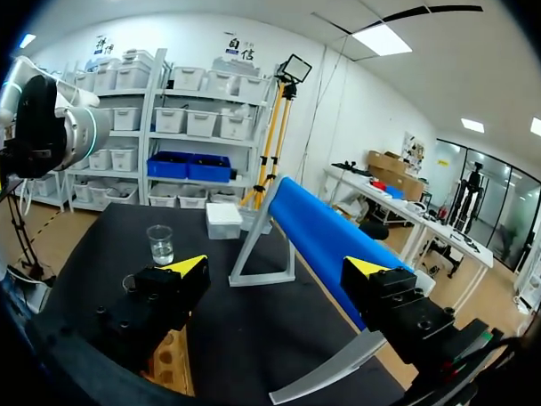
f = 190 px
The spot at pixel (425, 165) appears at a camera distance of 3781 mm.
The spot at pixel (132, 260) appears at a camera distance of 375 mm.
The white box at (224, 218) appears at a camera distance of 568 mm.
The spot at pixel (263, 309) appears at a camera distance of 355 mm.
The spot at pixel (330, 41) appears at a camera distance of 1788 mm.
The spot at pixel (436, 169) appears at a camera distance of 3788 mm.
